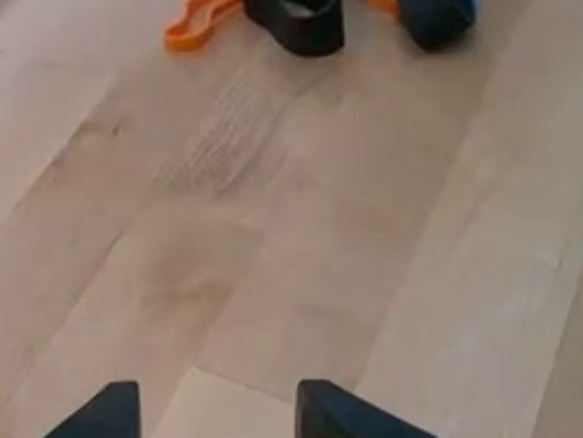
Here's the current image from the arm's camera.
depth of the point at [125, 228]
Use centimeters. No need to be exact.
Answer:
About 27 cm
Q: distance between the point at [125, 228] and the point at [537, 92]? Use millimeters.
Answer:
About 155 mm
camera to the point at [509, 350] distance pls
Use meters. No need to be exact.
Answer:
About 0.23 m
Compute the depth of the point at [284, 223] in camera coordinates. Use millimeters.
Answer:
About 263 mm
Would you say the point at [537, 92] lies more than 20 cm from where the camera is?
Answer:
Yes
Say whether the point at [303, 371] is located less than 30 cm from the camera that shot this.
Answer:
Yes
